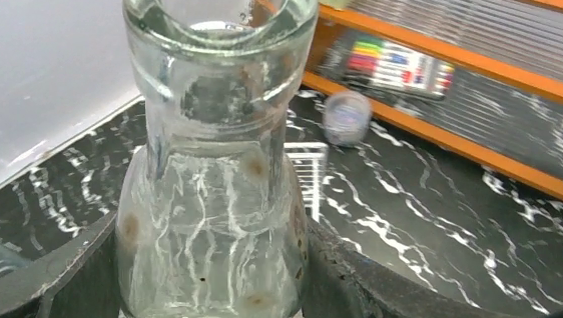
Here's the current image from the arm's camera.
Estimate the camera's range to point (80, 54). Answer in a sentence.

The depth of point (80, 54) is 594 millimeters.

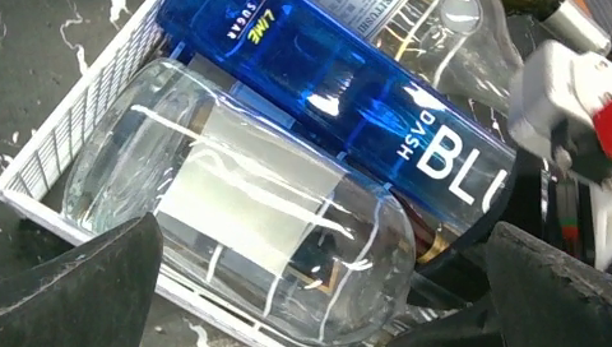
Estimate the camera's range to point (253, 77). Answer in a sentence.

The depth of point (253, 77) is 292 millimeters.

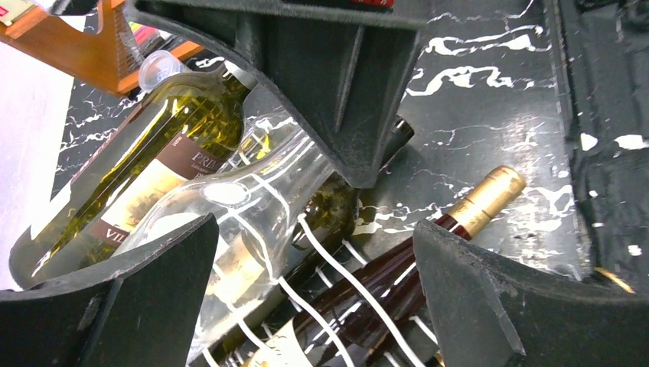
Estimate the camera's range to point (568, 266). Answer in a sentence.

The depth of point (568, 266) is 269 millimeters.

